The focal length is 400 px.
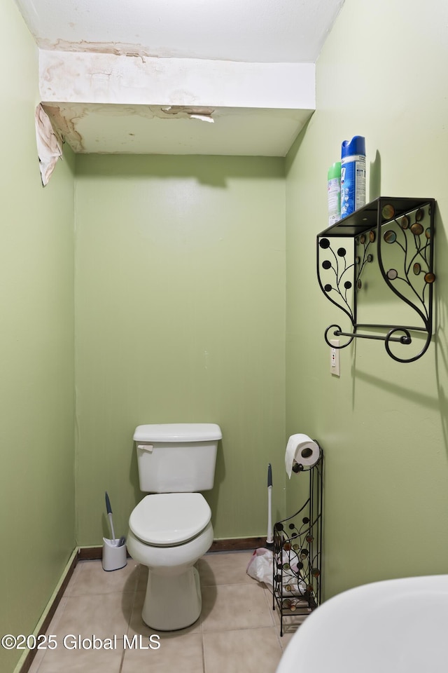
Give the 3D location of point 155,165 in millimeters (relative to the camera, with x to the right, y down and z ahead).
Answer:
(-375, -931, 2199)

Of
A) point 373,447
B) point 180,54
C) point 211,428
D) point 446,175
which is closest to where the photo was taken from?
point 446,175

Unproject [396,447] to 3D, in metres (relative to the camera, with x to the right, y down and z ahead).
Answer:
(0.46, 0.29, 1.07)

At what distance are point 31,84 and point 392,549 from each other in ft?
6.59

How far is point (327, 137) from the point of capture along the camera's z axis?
5.20ft

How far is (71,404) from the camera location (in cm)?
211

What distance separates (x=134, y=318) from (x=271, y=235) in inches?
34.7

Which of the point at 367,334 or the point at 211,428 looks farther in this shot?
the point at 211,428

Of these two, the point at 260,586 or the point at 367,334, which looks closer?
the point at 367,334

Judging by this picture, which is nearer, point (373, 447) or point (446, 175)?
point (446, 175)

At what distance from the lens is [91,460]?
220cm

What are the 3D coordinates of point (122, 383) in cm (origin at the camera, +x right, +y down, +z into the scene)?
(-55, 26, 220)

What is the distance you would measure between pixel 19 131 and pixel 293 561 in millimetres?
2173

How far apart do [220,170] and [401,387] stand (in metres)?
1.65

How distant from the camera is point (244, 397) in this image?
2.26 meters

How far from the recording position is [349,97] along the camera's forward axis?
53.9 inches

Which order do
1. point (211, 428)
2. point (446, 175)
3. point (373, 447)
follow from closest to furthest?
point (446, 175), point (373, 447), point (211, 428)

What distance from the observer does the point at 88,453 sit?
220cm

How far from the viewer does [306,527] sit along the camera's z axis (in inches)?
74.7

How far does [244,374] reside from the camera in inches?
88.7

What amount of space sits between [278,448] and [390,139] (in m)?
1.67

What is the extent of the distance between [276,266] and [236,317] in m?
0.37

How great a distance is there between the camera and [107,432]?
220 cm
